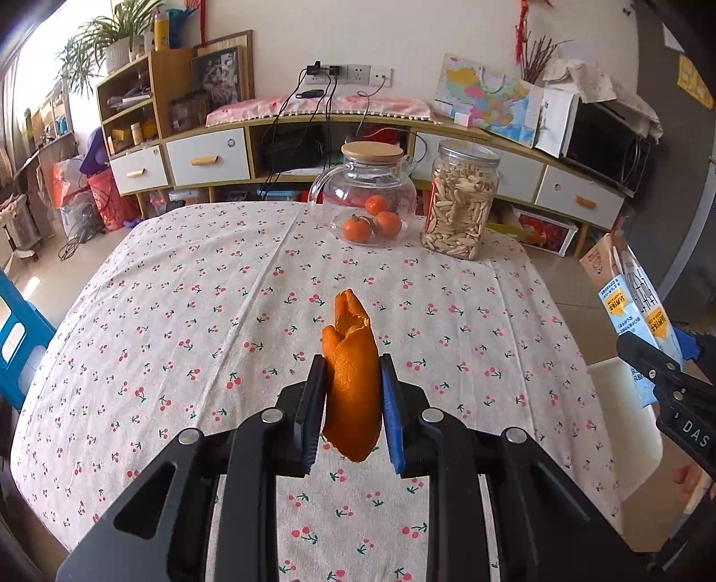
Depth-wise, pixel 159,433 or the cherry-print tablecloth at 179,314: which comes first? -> Pixel 159,433 is in front.
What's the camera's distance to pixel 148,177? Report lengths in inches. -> Roughly 33.4 in from the viewpoint.
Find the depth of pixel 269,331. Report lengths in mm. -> Somewhere near 268 mm.
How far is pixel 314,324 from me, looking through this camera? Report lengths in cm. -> Looks like 27.8 cm.
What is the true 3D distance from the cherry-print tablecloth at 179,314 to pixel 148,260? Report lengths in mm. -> The distance is about 156 mm.
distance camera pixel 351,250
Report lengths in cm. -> Roughly 36.4 cm.
